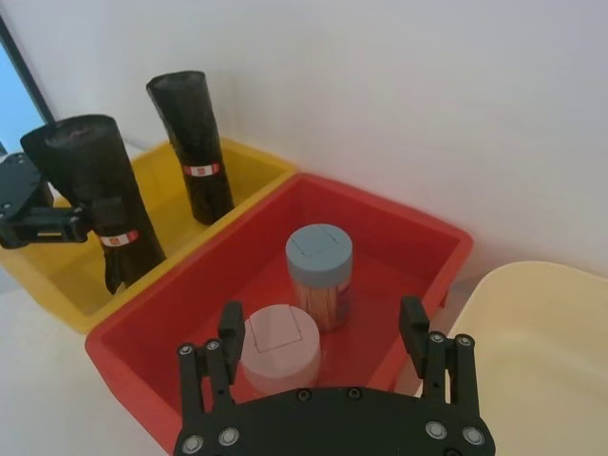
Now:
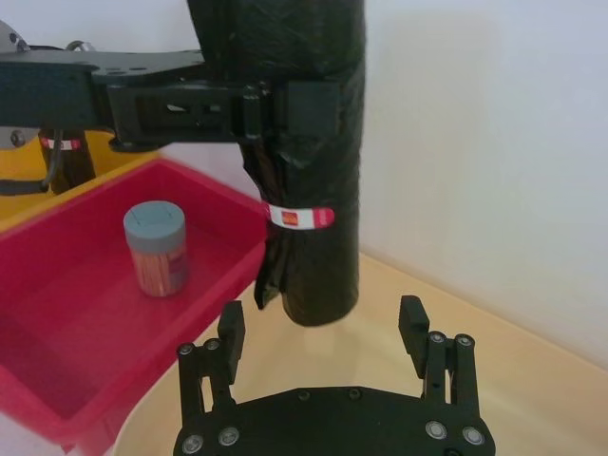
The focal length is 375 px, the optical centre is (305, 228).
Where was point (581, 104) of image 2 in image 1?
out of view
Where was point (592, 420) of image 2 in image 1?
out of view
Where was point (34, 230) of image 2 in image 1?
[194, 267]
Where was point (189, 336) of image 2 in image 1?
hidden
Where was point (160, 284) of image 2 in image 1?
[325, 318]
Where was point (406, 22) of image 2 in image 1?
out of view
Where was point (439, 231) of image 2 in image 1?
out of view
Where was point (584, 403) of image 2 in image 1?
out of view
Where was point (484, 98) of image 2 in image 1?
out of view
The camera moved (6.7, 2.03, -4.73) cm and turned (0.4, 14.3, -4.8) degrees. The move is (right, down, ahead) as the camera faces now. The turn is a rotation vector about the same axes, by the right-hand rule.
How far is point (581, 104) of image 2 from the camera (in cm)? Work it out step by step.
Same point in image 1: out of view, so can't triangulate
Estimated depth ≈ 21.3 cm
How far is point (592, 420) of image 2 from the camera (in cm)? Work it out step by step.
Same point in image 1: out of view, so can't triangulate
Estimated depth ≈ 27.9 cm
